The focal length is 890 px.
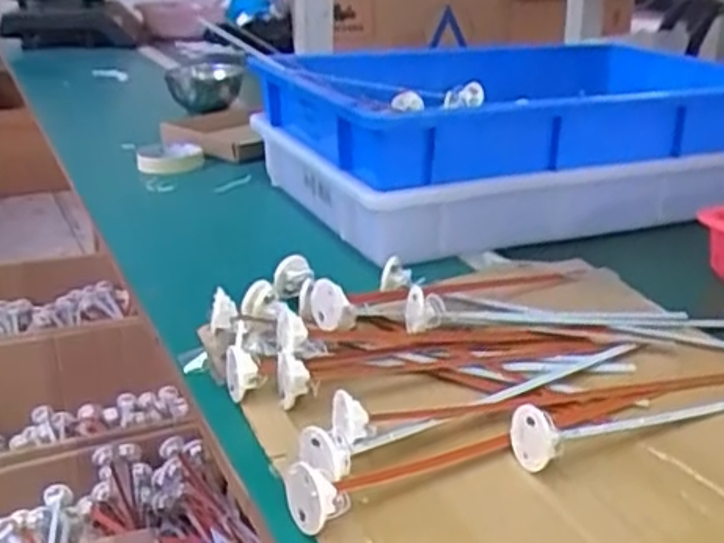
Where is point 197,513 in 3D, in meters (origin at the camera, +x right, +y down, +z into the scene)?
(-0.234, 0.344, 1.271)

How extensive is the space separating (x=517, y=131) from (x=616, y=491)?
40.9 cm

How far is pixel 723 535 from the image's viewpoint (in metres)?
0.473

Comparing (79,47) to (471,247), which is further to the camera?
(79,47)

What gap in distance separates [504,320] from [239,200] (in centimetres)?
43.4

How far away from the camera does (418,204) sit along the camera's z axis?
0.793 m

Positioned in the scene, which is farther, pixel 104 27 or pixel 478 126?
pixel 104 27

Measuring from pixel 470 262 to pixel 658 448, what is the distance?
1.025ft

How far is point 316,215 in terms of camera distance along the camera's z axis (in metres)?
0.978

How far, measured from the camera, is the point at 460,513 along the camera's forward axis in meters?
0.491

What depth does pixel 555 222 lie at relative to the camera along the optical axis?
88.6 centimetres

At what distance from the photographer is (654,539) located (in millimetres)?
467

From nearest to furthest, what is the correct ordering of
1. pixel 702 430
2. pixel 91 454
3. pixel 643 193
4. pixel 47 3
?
pixel 702 430, pixel 643 193, pixel 91 454, pixel 47 3

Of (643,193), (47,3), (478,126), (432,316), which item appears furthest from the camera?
(47,3)

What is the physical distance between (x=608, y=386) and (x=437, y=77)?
55.9 cm

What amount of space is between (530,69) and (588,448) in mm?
721

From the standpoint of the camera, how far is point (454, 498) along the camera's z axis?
50.4 centimetres

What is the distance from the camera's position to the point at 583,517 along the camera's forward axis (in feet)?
1.603

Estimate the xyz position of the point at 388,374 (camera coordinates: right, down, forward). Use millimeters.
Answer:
(19, 73, 629)

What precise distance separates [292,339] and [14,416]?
109.0cm

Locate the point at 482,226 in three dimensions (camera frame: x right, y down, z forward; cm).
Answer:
(11.6, -4.3, 85.3)

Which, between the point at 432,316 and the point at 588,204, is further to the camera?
the point at 588,204

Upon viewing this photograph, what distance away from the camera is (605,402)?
591 mm
